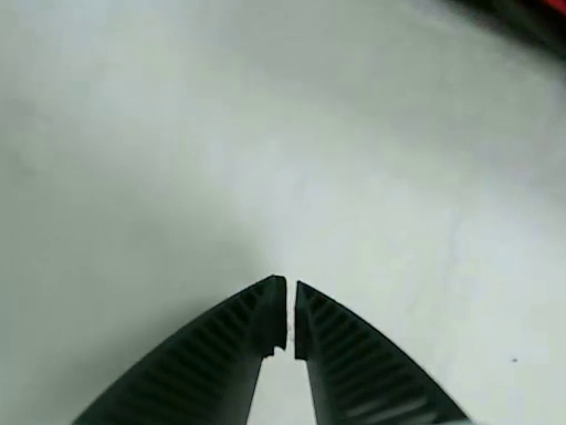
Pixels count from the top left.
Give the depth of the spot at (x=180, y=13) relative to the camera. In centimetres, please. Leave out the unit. 13.7
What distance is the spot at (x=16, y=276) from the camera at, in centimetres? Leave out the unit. 12.7
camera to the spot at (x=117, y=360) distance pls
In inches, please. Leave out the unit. 5.1
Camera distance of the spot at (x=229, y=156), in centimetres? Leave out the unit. 13.7
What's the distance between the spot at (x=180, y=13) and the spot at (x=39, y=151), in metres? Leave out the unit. 0.051
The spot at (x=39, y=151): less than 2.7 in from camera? nope
